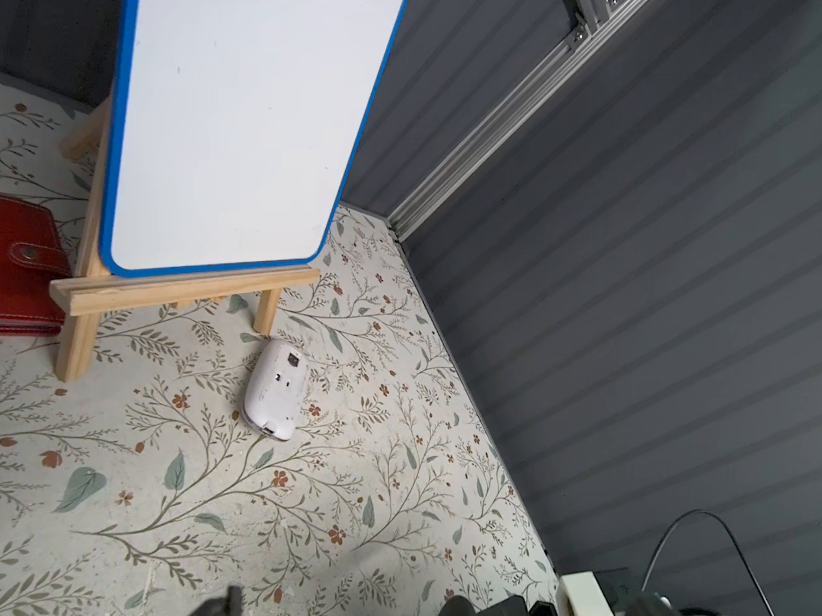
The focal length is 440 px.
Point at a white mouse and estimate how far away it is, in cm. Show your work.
Pixel: (281, 370)
Edges: (249, 377), (303, 399)
Span in pixels = √((303 − 249)² + (399 − 377)²) = 58 px
Actual span ≈ 5.3 cm
Distance from the camera = focal length × actual span / span in pixels = 440 × 5.3 / 58 = 40.2 cm
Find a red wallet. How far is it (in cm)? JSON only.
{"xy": [0, 260], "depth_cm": 29.8}
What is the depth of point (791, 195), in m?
0.571
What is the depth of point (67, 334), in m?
0.295
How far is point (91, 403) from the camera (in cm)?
31.5
